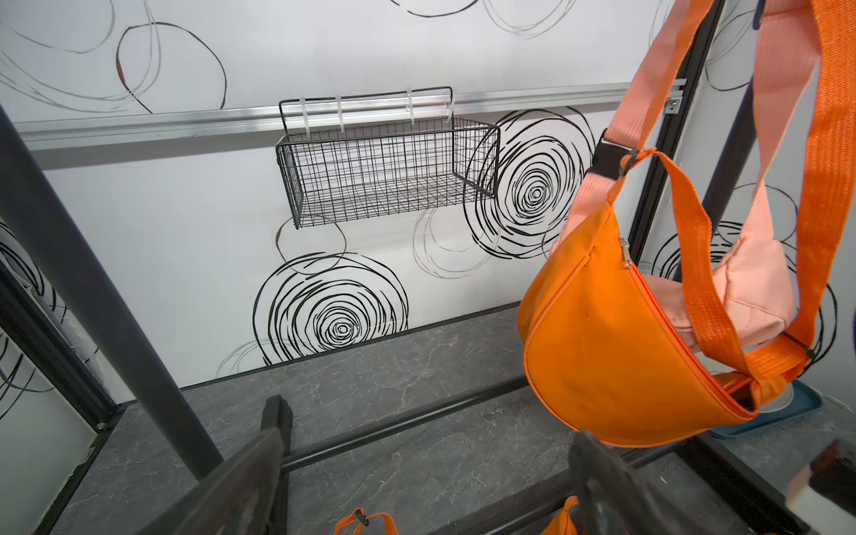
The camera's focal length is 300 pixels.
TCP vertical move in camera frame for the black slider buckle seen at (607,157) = up
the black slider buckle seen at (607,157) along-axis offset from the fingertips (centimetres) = 30
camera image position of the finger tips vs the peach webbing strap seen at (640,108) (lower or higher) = lower
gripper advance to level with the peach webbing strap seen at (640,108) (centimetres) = 28
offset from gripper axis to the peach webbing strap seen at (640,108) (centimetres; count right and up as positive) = 22, 9
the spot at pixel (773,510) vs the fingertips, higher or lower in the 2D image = lower
